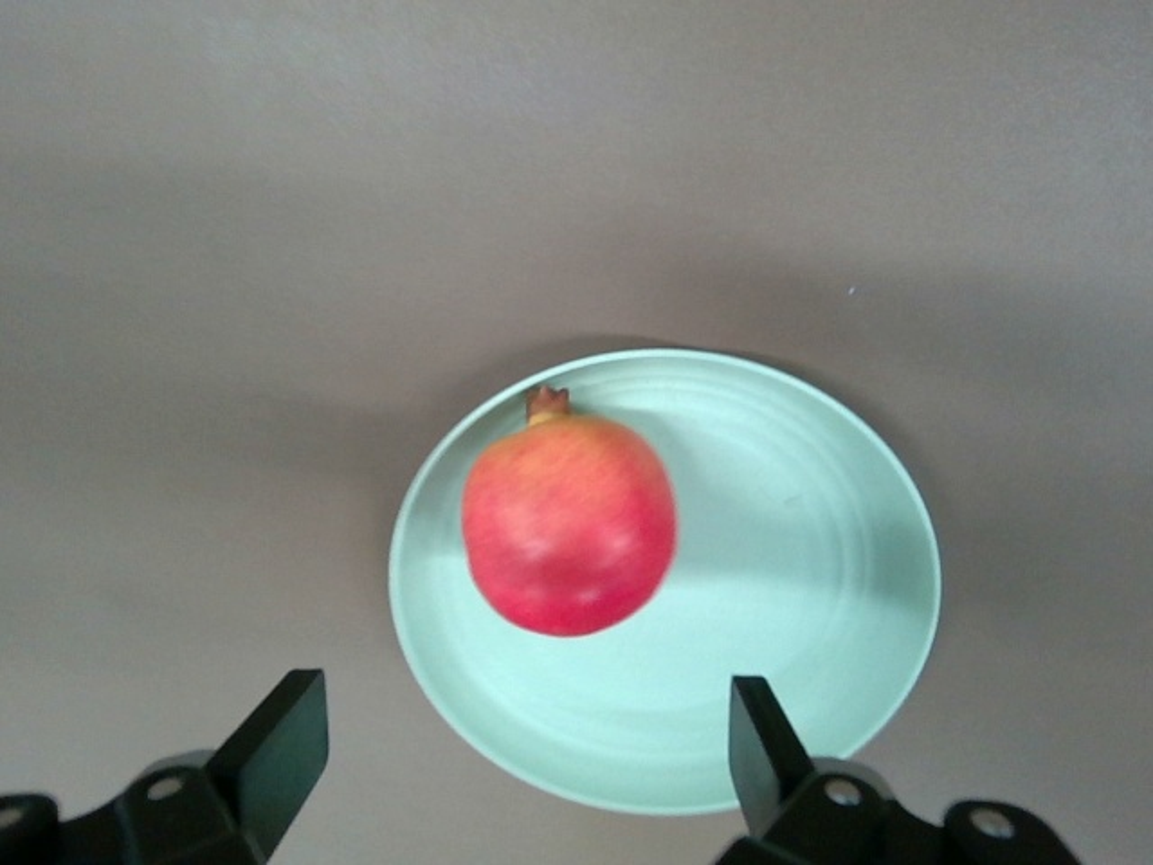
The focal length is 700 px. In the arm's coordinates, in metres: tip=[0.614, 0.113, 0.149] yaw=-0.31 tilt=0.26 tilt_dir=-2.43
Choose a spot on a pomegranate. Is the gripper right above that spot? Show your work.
Pomegranate: pixel (570, 512)
Where the gripper would land: (576, 540)
Gap right in the image ≈ -0.002 m
Gap up in the image ≈ 0.008 m
Image right, in the arm's axes = (cos(yaw), sin(yaw)) = (cos(-0.31), sin(-0.31)) = (0.952, -0.305)
Image up, in the arm's axes = (-sin(yaw), cos(yaw)) = (0.305, 0.952)
Move = gap right · image right + gap up · image up = -0.002 · (0.952, -0.305) + 0.008 · (0.305, 0.952) = (0.001, 0.008) m
Goal = tip + move = (0.614, 0.113) + (0.001, 0.008) = (0.615, 0.121) m
Distance to move = √(0.001² + 0.008²) = 0.008 m
Lined up (within 0.02 m)? 0.008 < 0.02, so yes
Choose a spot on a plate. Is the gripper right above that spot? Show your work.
Plate: pixel (802, 584)
Where the gripper would land: (576, 540)
Gap right in the image ≈ 0.091 m
Gap up in the image ≈ -0.055 m
Image right, in the arm's axes = (cos(yaw), sin(yaw)) = (cos(-0.31), sin(-0.31)) = (0.952, -0.305)
Image up, in the arm's axes = (-sin(yaw), cos(yaw)) = (0.305, 0.952)
Move = gap right · image right + gap up · image up = 0.091 · (0.952, -0.305) + (-0.055) · (0.305, 0.952) = (0.070, -0.080) m
Goal = tip + move = (0.614, 0.113) + (0.070, -0.080) = (0.684, 0.033) m
Distance to move = √(0.070² + (-0.080)²) = 0.106 m
Lined up (within 0.02 m)? 0.106 ≥ 0.02, so no
